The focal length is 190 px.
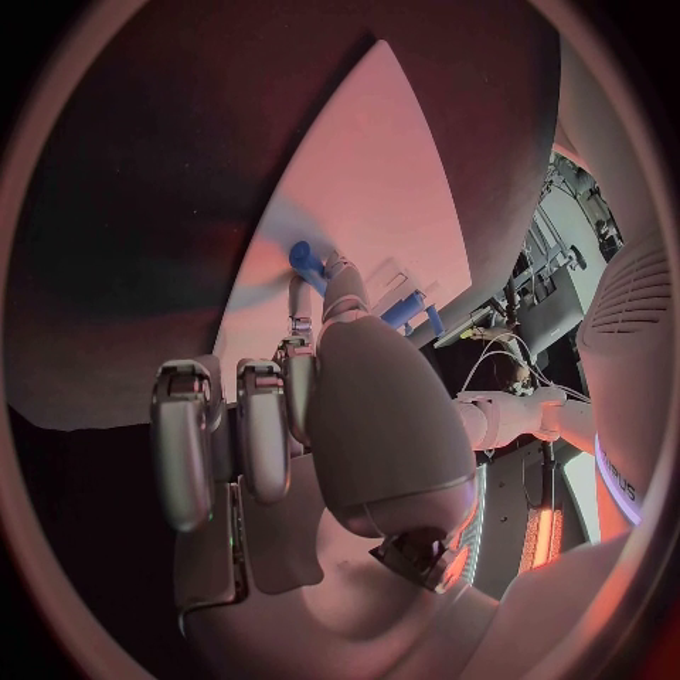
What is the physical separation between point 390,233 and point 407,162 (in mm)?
46

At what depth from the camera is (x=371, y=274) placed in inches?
6.29

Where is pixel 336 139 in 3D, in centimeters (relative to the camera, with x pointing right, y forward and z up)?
(0.1, 6.5, 6.8)

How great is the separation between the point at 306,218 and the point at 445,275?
0.210 metres

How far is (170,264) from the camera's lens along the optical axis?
77 mm

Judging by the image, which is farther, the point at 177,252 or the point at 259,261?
the point at 259,261

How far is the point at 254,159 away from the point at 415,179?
0.090 metres

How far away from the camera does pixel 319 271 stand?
0.115 metres

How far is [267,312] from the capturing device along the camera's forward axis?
0.476 ft

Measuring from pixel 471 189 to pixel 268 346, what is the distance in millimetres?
221

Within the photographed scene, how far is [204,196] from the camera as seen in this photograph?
63mm

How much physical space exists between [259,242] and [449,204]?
14.1cm

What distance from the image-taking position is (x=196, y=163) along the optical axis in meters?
0.051

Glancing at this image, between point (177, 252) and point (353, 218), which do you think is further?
point (353, 218)

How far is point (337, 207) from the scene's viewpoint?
95 millimetres

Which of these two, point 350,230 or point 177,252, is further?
point 350,230

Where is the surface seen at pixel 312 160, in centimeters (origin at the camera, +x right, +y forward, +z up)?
(-1.0, 6.9, 6.2)

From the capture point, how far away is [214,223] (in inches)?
2.96

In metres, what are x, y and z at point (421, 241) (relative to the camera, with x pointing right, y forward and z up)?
(0.075, 0.148, 0.068)

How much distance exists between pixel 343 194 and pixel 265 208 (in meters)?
0.040

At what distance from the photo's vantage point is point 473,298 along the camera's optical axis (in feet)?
1.426
